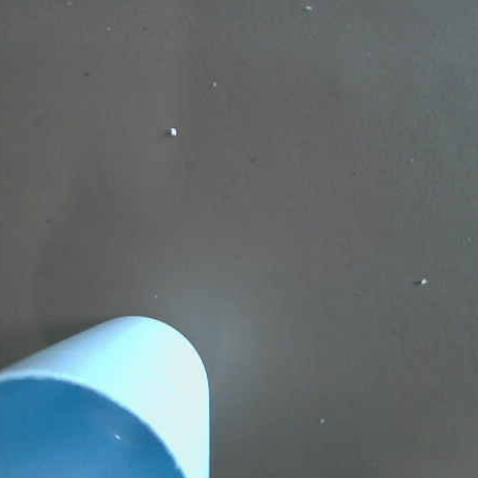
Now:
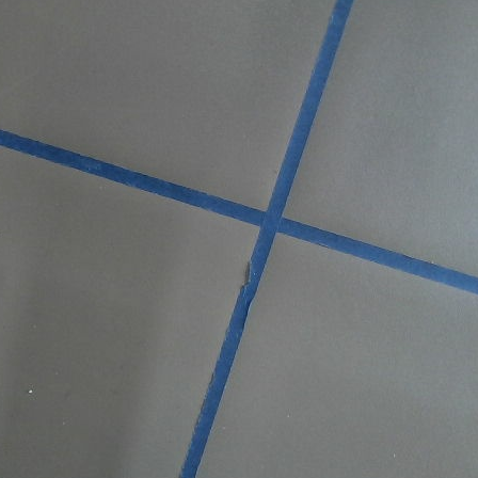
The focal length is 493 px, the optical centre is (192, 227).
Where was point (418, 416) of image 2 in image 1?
out of view
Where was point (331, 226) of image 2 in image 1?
out of view
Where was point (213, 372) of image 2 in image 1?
out of view
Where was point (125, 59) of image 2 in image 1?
out of view
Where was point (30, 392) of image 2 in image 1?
[420, 284]
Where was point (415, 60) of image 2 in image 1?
out of view
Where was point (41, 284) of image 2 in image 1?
[410, 81]
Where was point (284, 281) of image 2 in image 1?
out of view
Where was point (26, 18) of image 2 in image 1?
out of view
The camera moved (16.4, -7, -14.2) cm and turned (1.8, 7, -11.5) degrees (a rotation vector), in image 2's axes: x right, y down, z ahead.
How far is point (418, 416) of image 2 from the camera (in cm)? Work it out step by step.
Match in image 1: out of view, so can't triangulate
Depth by eye ≈ 32.1 cm
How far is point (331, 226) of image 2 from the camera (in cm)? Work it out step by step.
Match in image 1: out of view, so can't triangulate
Depth by eye ≈ 31.6 cm
